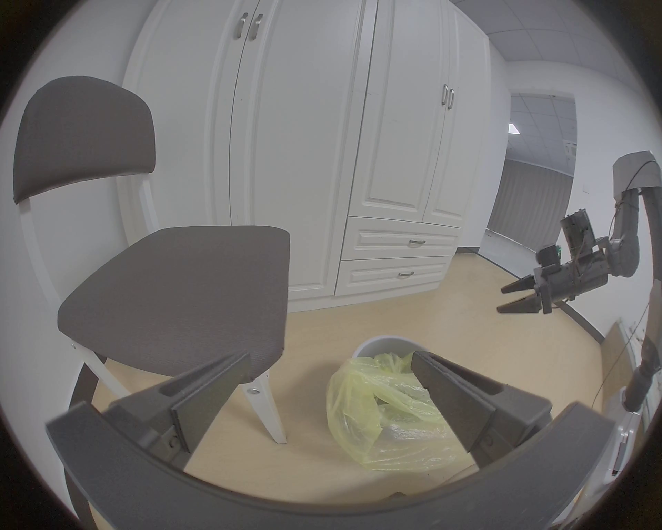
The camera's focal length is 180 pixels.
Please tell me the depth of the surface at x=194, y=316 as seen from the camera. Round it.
About 0.15 m from the camera.

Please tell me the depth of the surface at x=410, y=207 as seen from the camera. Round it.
About 0.72 m from the camera.

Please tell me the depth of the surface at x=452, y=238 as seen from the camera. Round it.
About 0.92 m from the camera.

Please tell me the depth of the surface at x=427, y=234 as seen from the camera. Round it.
About 0.83 m from the camera.

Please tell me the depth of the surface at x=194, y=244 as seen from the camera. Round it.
About 0.28 m from the camera.

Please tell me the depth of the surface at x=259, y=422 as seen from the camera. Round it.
About 0.37 m from the camera.

